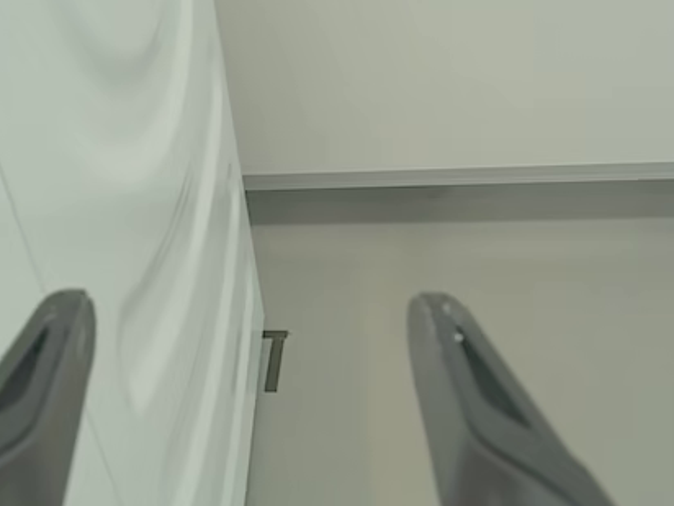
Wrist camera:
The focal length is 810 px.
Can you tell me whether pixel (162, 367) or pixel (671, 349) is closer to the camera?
Pixel (162, 367)

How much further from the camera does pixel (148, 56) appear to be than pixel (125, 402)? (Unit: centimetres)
About 5.6 centimeters

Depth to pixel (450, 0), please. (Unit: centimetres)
About 71.8 centimeters

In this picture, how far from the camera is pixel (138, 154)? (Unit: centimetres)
About 34.7 centimeters

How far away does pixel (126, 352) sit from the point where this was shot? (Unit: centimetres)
About 31.9 centimeters

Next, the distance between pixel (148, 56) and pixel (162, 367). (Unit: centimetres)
About 14.5 centimeters

